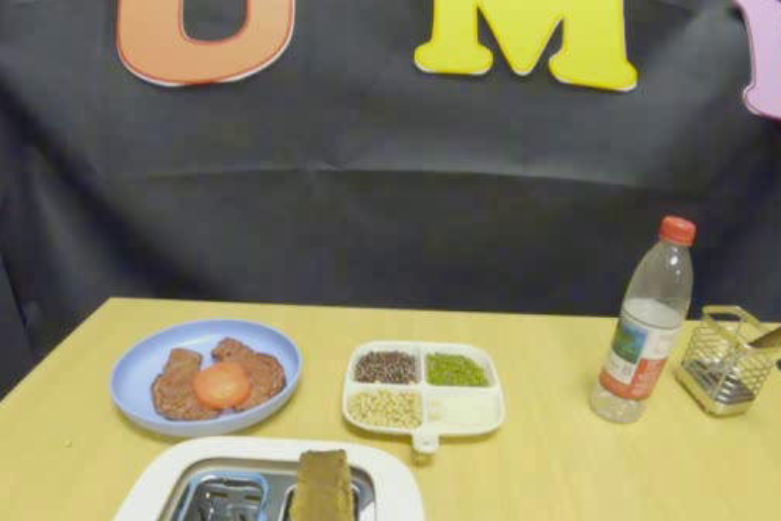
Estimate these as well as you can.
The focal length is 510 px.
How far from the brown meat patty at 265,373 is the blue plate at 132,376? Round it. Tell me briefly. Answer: It's about 0.15 m.
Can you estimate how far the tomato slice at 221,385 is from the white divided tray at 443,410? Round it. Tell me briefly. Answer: roughly 0.22 m
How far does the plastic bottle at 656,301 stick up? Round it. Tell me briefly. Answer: Its top is 0.23 m up.
